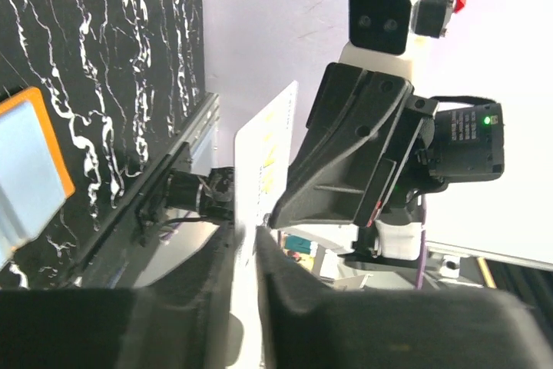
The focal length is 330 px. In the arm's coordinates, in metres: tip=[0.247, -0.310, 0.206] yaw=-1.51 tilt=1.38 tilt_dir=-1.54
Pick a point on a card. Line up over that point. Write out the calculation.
Card: pixel (270, 146)
Where the gripper would land: left of the picture
Gap right in the picture ≈ 0.025 m
Gap up in the picture ≈ 0.028 m
Picture right, in the arm's axes = (cos(yaw), sin(yaw)) = (cos(-1.51), sin(-1.51)) = (0.061, -0.998)
Picture up, in the arm's axes = (-sin(yaw), cos(yaw)) = (0.998, 0.061)
Move = gap right × picture right + gap up × picture up = 0.025 × (0.061, -0.998) + 0.028 × (0.998, 0.061) = (0.029, -0.023) m
Target = tip + move = (0.247, -0.310) + (0.029, -0.023) = (0.276, -0.333) m
Distance to move = √(0.029² + (-0.023)²) = 0.037 m
Lined up to begin with (within 0.02 m)? 0.037 ≥ 0.02, so no
